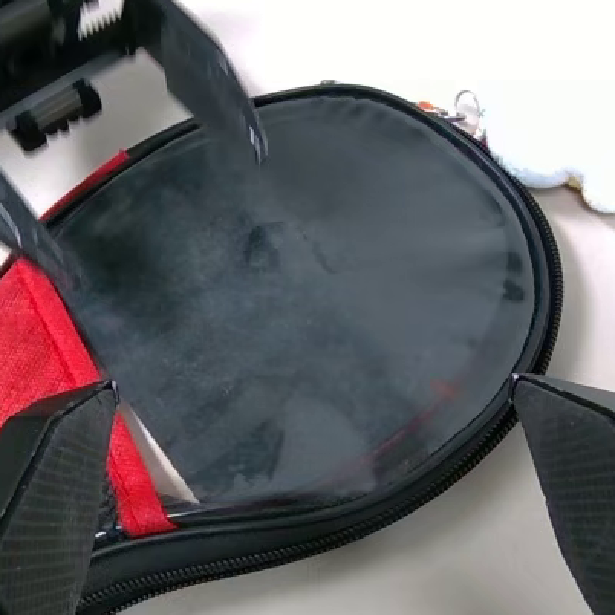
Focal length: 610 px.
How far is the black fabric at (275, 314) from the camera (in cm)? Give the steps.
Physical size ≈ 14.4 cm
Opposite edges: (136, 410), (484, 173)
Size in the image = √((484 - 136)² + (410 - 173)²) = 421 px
Distance from the camera = focal length × physical size / size in the image = 610 × 14.4 / 421 = 20.9 cm
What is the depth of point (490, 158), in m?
0.21
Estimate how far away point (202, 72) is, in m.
0.18
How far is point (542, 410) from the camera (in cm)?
9.6
